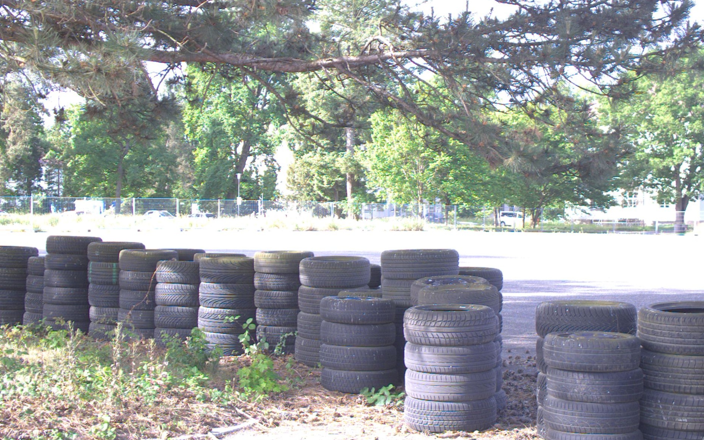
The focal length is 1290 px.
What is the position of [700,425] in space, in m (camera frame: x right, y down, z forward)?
(2.03, 1.19, 7.52)

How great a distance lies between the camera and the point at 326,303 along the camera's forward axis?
1172cm

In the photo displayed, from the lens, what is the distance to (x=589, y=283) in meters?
25.2

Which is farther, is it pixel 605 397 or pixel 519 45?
pixel 519 45

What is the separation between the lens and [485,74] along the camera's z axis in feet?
34.8

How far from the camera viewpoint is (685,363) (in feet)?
24.9

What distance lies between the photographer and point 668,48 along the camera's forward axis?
1141 centimetres

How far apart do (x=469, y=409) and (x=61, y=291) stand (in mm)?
7006

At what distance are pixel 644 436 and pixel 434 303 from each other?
84.1 inches

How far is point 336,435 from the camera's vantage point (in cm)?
871

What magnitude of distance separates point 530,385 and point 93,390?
386 cm

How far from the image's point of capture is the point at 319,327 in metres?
11.7

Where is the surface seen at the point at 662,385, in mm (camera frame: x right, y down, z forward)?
(1839, 972, 7644)

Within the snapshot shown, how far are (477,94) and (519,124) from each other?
1.04 meters

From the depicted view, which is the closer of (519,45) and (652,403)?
(652,403)

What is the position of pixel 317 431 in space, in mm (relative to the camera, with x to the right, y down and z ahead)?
(-233, 1444, 8863)

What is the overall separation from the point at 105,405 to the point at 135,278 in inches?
207

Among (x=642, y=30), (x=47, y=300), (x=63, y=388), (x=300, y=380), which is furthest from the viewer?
(x=47, y=300)

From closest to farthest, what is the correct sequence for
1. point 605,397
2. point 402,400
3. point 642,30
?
point 605,397
point 402,400
point 642,30

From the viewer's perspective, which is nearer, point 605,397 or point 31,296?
point 605,397

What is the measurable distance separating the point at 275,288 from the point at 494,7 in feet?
10.9

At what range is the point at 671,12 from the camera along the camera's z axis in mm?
11917

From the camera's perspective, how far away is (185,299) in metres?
12.9
